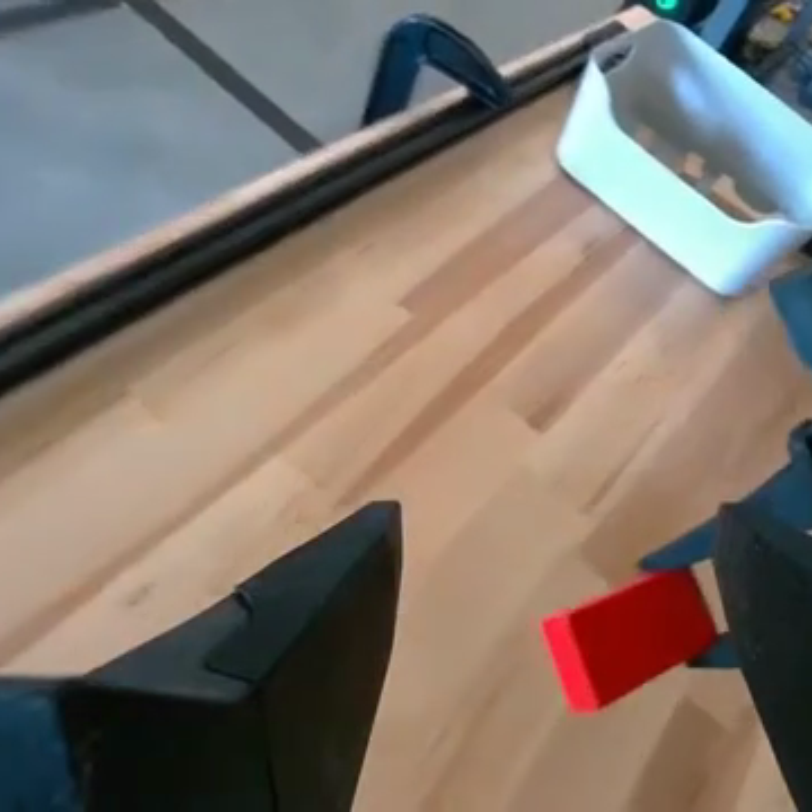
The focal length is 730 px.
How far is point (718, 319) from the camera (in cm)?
52.5
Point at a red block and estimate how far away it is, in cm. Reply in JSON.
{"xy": [641, 630], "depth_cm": 24.4}
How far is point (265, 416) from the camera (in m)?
0.358
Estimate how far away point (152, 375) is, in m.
0.349
